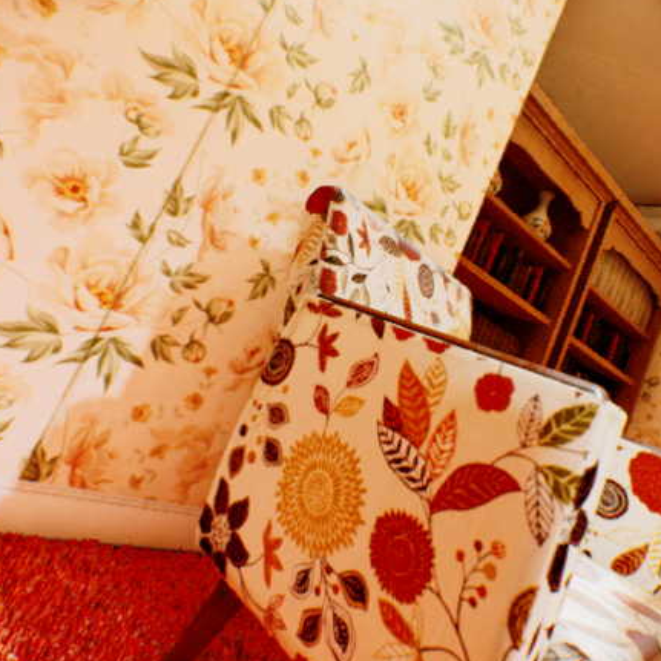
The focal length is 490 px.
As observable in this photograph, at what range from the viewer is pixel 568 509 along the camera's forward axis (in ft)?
2.11

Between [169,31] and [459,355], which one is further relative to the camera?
[169,31]

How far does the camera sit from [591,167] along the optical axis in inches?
114

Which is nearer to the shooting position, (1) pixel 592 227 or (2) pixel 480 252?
(2) pixel 480 252

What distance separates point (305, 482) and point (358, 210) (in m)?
0.74

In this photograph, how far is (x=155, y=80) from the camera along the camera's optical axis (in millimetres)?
1345

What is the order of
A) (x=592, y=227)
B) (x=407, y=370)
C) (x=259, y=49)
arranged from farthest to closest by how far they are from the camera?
(x=592, y=227), (x=259, y=49), (x=407, y=370)

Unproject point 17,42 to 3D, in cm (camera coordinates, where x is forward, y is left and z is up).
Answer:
(118, 75, 70)

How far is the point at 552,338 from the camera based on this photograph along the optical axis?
311 centimetres

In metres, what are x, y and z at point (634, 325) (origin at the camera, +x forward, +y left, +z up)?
(3.76, -2.44, 0.04)

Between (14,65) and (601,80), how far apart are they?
3.41 metres

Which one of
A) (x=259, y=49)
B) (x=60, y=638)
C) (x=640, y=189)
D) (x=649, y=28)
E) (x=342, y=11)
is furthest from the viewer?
(x=640, y=189)

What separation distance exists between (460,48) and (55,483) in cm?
207

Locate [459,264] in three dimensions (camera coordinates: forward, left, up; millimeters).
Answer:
(2611, -711, 369)

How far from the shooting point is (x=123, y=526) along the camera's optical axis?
160cm

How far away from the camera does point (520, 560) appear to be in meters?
0.66

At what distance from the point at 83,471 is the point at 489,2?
2280 millimetres

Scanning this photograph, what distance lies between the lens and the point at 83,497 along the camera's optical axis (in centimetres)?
152

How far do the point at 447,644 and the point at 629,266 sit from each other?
3.68 meters

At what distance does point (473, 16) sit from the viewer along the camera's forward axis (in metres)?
1.86

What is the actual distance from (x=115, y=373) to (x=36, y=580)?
51 cm

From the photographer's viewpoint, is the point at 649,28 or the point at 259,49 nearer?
the point at 259,49

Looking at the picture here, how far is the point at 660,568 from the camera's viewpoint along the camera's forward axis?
1.25 m
